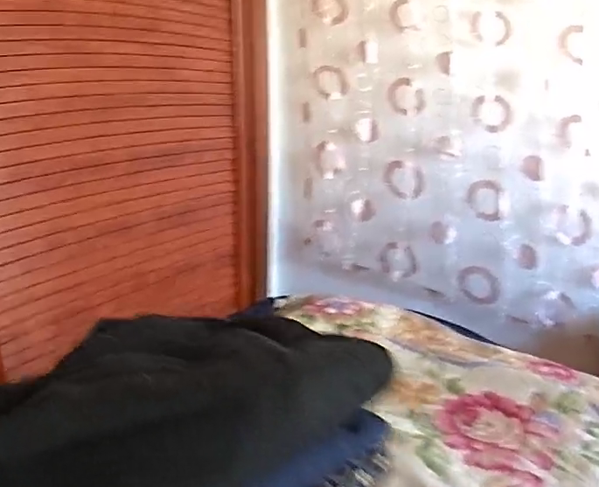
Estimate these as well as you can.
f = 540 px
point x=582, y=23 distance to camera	149 cm
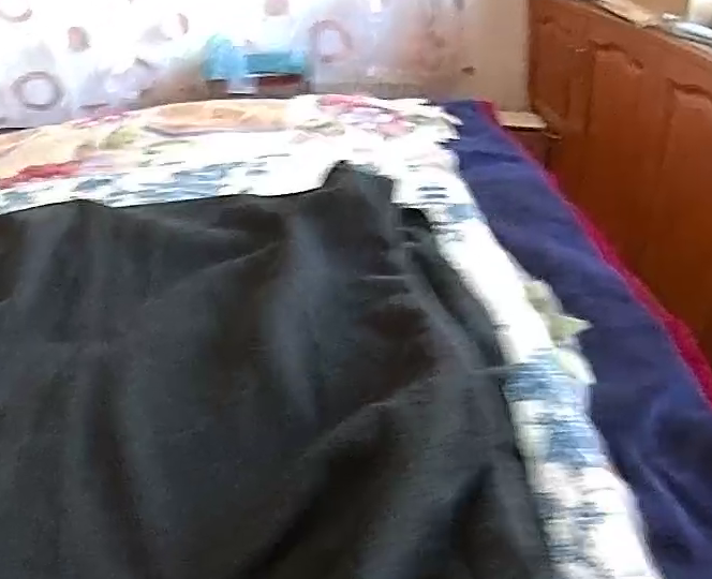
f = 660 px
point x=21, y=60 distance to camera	173 cm
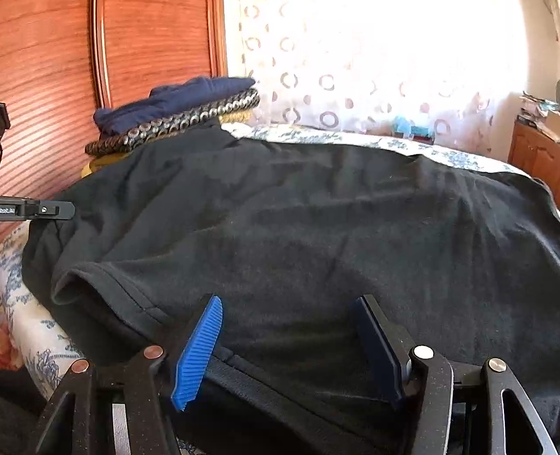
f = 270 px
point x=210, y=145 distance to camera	32 cm
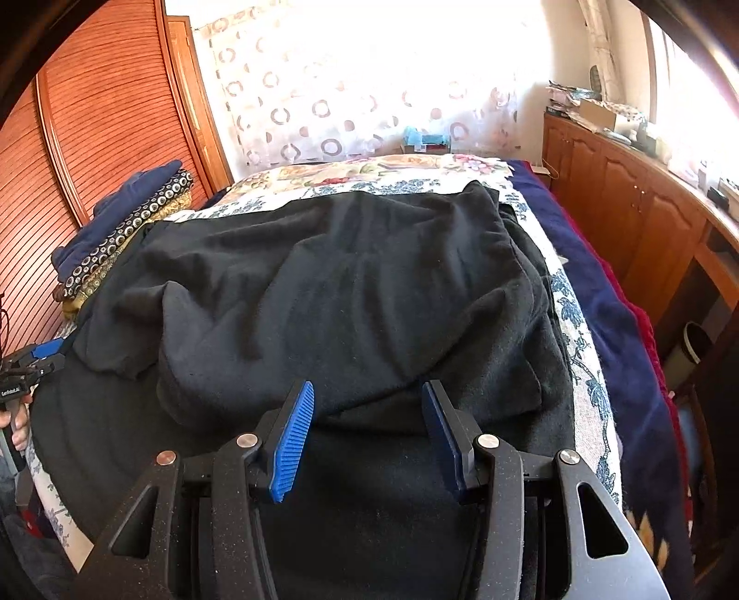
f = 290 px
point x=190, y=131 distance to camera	107 cm
